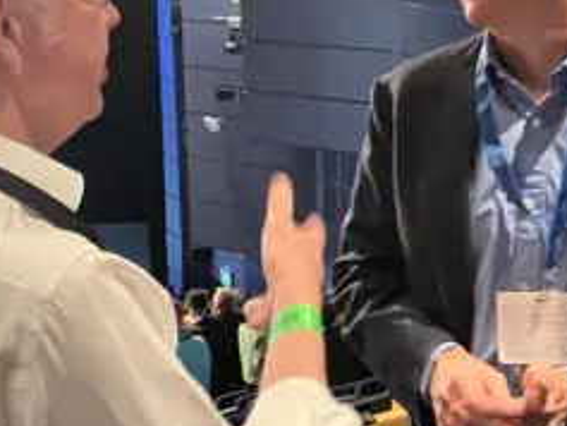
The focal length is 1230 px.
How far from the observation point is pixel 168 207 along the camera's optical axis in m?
13.6

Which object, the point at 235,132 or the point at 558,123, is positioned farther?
the point at 235,132

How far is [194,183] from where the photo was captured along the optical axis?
14160mm

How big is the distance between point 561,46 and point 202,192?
1263 centimetres

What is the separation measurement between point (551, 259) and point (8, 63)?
74cm

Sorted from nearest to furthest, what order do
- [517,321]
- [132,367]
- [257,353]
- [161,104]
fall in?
1. [132,367]
2. [517,321]
3. [257,353]
4. [161,104]

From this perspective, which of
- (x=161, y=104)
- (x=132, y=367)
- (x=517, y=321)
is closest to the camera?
(x=132, y=367)

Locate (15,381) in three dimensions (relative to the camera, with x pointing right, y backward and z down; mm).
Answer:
(-214, -996, 135)

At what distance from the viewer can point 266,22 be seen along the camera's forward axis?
1263cm

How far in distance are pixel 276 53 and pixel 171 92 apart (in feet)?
4.05

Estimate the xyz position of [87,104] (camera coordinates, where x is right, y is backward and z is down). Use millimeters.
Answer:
(-186, -1172, -104)

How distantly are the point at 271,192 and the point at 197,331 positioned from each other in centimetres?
576

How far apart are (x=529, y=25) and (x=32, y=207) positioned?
725mm

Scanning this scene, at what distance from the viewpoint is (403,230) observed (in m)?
1.64

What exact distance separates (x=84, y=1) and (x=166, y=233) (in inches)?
463

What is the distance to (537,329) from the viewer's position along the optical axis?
1523mm

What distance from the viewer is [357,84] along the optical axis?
39.7ft

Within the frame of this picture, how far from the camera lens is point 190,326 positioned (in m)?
7.31

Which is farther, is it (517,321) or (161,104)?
(161,104)

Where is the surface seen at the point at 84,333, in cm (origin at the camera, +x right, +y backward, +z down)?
(-16, -98, 10)

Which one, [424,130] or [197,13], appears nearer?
[424,130]

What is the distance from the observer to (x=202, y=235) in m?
14.2

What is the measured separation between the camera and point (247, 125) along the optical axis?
13236 millimetres
